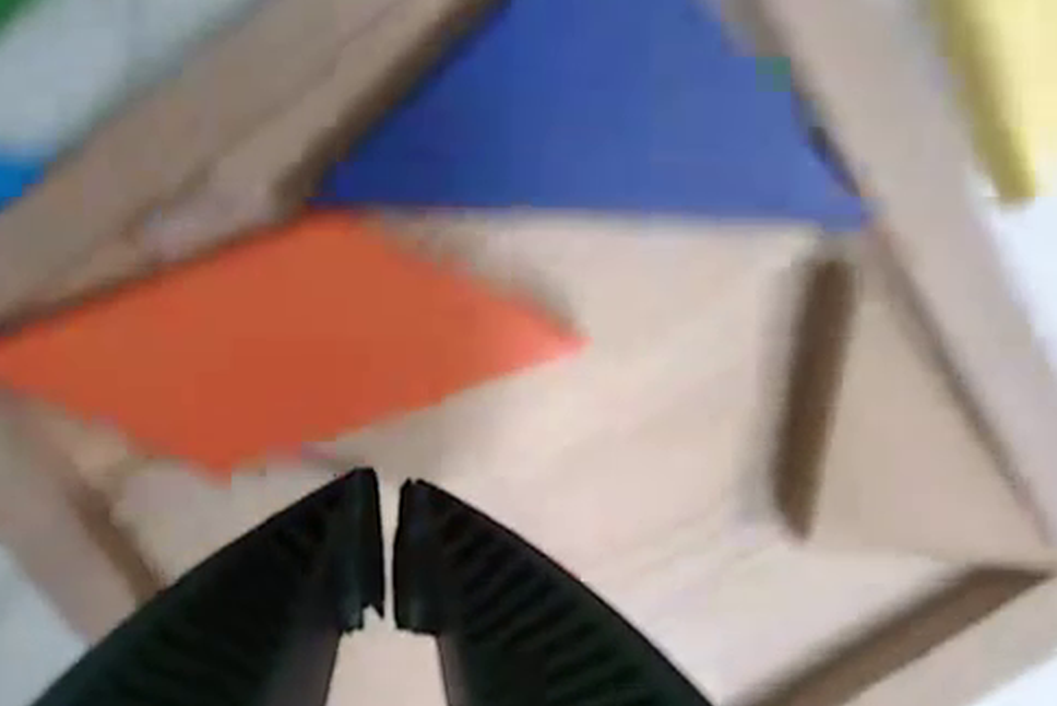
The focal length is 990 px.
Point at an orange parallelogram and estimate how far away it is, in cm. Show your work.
Pixel: (267, 342)
Edges: (238, 243), (309, 445)
Span in the image = √((309 − 238)² + (445 − 243)²) = 214 px
Actual span ≈ 2.8 cm
Depth = focal length × actual span / span in the image = 990 × 2.8 / 214 = 13.0 cm
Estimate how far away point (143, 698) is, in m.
0.09
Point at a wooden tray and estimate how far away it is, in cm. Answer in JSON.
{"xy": [210, 110], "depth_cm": 11.7}
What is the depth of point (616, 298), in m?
0.13
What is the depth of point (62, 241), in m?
0.12
